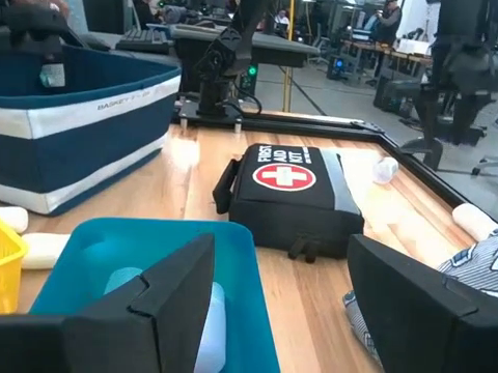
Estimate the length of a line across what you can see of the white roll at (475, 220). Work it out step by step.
Actual size ~ 3.2 cm
Edge pixels: (467, 231), (482, 212)
Size in pixels = sqrt((482 - 467)**2 + (231 - 212)**2) = 24 px
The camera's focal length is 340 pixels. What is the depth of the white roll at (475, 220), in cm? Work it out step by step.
Depth = focal length * actual size / size in pixels = 340 * 3.2 / 24 = 45.3 cm
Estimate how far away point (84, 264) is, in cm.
24.5
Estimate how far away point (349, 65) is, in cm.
569.8
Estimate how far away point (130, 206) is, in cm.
38.7
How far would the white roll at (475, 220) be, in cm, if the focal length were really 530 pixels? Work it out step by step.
Depth = focal length * actual size / size in pixels = 530 * 3.2 / 24 = 70.7 cm
